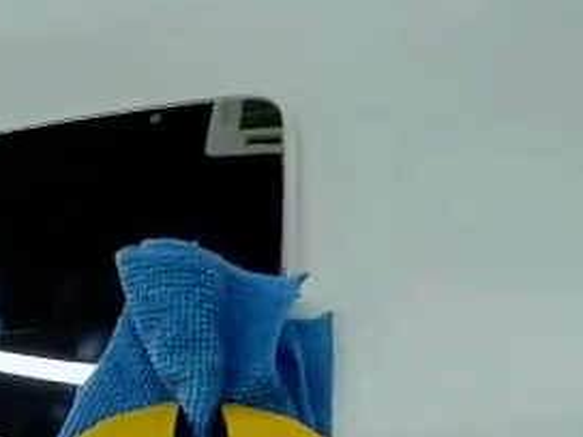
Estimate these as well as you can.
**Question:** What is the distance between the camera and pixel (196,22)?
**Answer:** roughly 258 millimetres

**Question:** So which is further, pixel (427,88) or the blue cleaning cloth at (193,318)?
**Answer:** pixel (427,88)

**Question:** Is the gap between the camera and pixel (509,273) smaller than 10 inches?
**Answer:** yes

